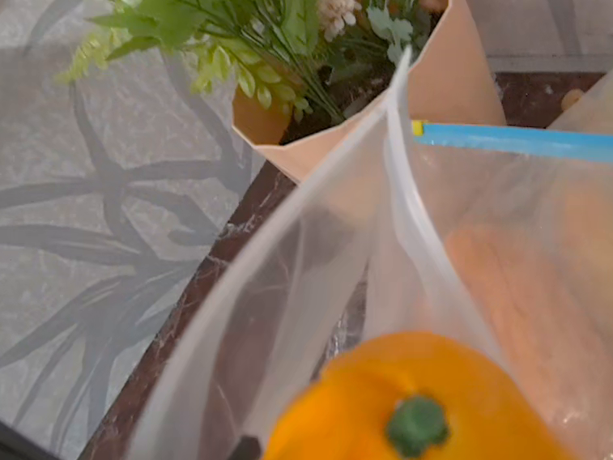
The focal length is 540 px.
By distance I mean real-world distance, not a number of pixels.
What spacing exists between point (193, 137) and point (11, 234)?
0.218m

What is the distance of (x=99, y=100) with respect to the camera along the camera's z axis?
2.121 feet

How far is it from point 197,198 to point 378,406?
2.255 ft

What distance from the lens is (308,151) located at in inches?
14.11

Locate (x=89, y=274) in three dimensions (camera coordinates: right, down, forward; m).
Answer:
(-0.242, 0.041, 0.685)

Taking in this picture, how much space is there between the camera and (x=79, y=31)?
617mm

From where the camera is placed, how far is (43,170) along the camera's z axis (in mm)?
631

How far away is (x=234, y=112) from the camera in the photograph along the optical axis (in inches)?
17.04

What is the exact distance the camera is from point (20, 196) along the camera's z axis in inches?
24.58

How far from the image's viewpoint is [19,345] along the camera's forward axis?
65.7 cm

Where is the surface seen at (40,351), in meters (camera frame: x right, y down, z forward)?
(-0.283, 0.117, 0.673)

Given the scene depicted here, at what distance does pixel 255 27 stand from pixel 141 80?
1.031 feet

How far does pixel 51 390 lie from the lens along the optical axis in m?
0.688

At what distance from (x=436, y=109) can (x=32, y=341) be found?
0.522 metres

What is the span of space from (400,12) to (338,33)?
5.6 centimetres

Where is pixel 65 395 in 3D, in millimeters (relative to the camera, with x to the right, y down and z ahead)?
(-264, 167, 698)

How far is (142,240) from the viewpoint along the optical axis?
714mm
